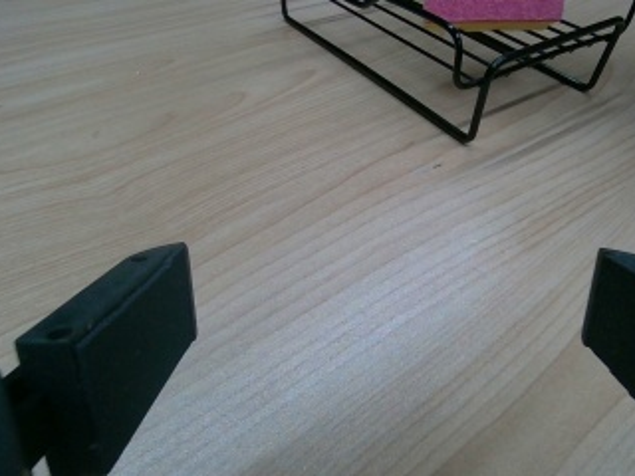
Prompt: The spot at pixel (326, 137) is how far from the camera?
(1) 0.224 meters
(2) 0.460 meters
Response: (1) 0.224 meters

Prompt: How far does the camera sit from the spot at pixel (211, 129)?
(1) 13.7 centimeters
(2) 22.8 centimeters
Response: (2) 22.8 centimeters

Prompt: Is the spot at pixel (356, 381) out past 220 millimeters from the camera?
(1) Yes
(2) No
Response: (2) No

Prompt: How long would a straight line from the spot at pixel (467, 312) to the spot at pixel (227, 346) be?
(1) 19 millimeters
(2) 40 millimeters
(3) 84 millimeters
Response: (3) 84 millimeters

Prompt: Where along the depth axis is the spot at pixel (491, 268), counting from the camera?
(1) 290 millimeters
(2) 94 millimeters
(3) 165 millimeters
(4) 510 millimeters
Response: (3) 165 millimeters

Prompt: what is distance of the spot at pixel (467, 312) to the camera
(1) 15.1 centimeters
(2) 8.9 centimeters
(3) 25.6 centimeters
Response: (1) 15.1 centimeters

